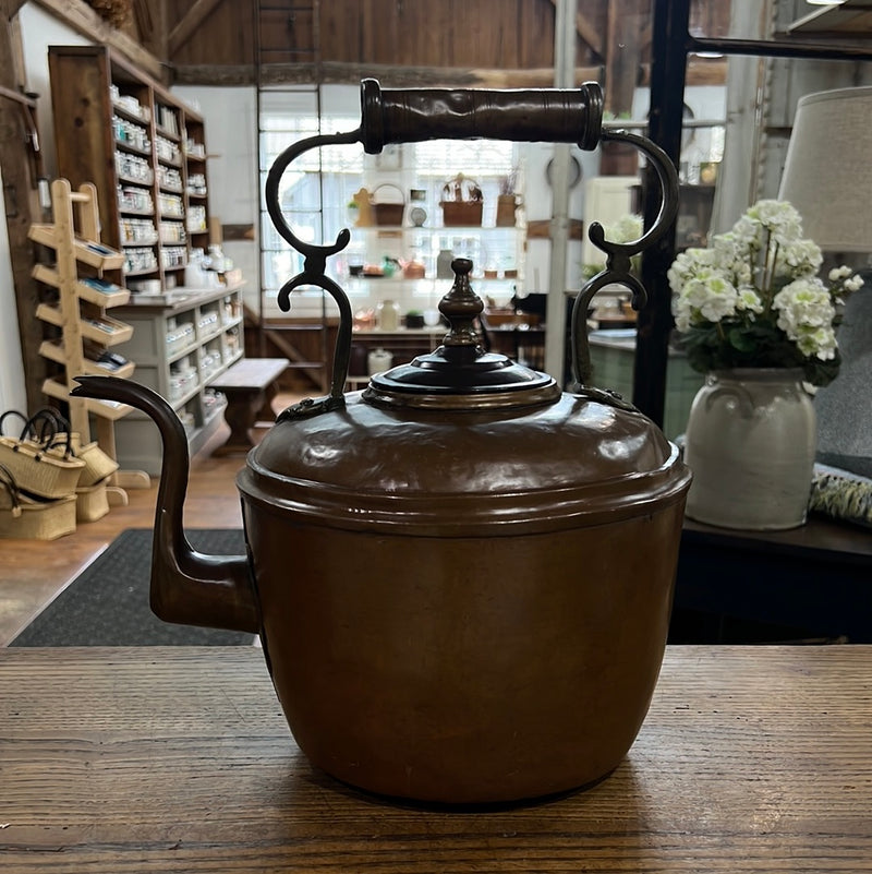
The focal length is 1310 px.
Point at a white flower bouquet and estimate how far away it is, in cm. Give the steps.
Pixel: (760, 298)
Edges: (668, 272), (838, 318)
Span in the image = √((838 - 668)² + (318 - 272)²) = 176 px
Actual span ≈ 29.0 cm
Distance from the camera = focal length · actual span / span in the image = 1310 · 29.0 / 176 = 215.9 cm
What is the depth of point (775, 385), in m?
2.15
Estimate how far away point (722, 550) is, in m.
2.22
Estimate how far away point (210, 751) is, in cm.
157.8
